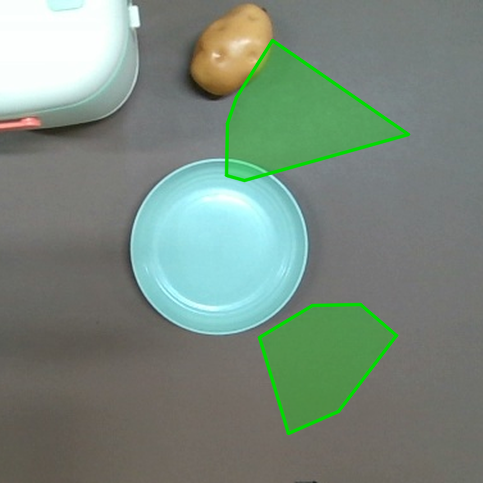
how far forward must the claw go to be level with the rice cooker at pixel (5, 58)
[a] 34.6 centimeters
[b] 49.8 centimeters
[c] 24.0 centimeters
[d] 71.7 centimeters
c
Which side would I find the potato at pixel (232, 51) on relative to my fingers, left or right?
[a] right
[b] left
a
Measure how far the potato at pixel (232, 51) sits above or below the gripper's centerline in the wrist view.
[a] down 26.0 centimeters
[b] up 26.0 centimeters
b
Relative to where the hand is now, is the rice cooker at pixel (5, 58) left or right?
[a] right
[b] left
b
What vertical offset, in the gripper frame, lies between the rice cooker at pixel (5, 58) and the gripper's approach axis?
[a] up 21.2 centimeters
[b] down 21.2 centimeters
a
